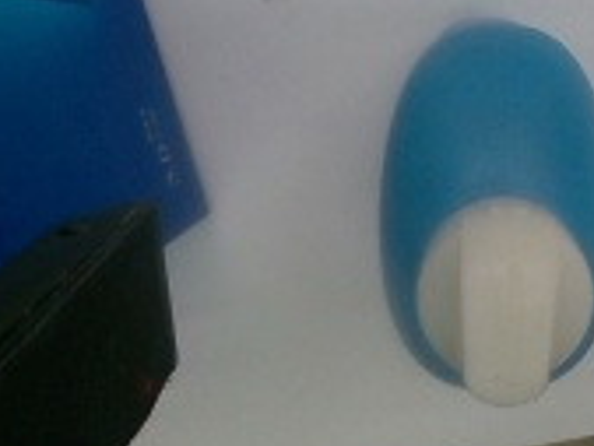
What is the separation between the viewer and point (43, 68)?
242 millimetres

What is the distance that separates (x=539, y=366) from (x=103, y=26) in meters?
0.212

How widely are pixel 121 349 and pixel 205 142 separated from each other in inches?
10.02

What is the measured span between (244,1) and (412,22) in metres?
0.071

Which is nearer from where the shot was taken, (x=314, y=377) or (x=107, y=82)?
(x=107, y=82)

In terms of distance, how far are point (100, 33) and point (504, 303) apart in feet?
0.657

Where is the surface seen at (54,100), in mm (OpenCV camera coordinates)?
(-71, -37, 243)

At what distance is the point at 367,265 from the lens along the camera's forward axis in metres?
0.346

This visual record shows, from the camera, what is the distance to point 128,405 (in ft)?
0.309

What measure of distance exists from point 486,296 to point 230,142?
223mm

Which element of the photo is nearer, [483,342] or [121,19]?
[483,342]

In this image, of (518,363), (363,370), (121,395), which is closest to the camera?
(121,395)

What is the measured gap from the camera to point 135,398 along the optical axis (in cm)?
9.5

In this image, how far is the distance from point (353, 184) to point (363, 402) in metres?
0.106

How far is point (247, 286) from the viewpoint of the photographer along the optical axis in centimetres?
35.9

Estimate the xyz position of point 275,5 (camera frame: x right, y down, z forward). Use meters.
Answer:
(-0.008, -0.091, 0.321)

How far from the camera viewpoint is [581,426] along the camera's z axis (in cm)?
35.3

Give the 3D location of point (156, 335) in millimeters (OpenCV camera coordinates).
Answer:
(-17, 14, 100)

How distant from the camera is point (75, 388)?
0.270ft

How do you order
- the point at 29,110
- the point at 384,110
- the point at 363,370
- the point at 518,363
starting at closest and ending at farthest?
the point at 518,363 → the point at 29,110 → the point at 384,110 → the point at 363,370

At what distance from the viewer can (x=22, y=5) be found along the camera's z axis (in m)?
0.238

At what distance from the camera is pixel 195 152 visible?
0.342 m

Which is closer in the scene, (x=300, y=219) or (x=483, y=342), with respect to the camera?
(x=483, y=342)
